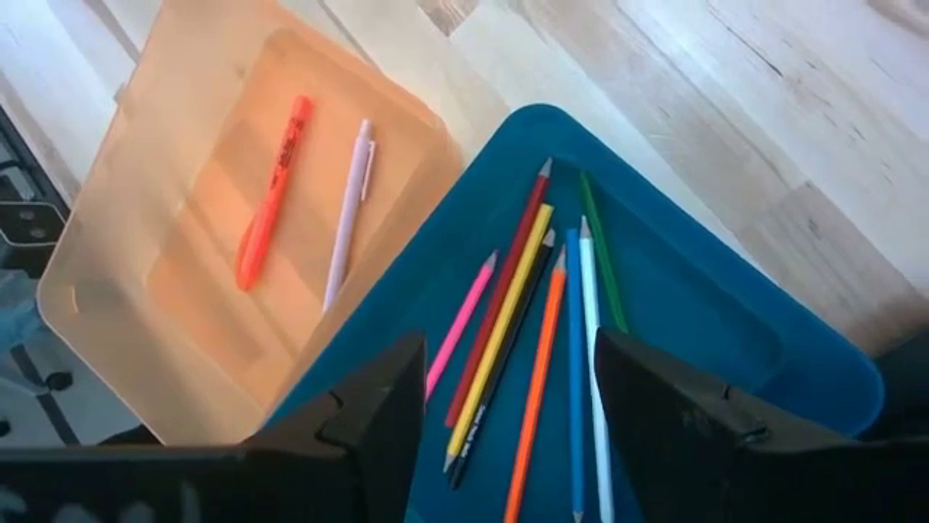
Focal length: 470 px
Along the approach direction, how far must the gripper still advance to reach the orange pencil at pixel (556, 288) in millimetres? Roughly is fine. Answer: 148 millimeters
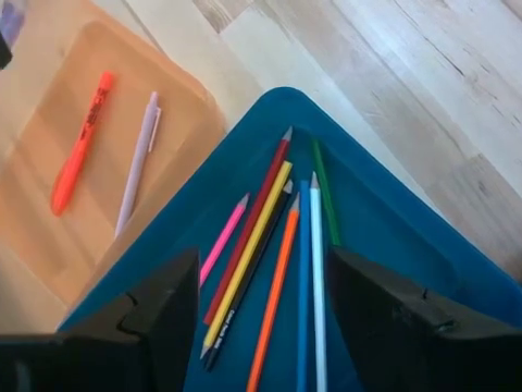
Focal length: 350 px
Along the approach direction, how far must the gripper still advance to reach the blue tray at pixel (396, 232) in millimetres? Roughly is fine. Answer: 133 millimeters
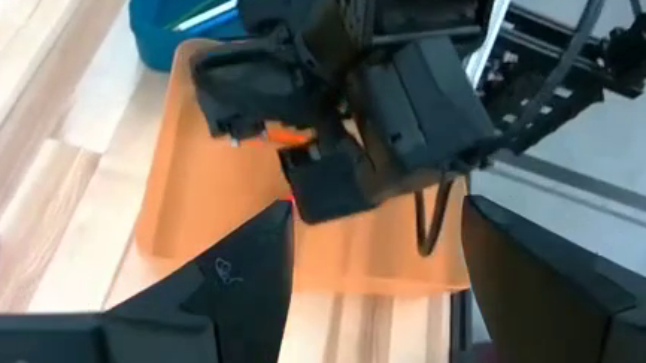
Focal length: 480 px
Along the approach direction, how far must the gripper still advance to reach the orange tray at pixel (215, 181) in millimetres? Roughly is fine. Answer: 276 millimeters
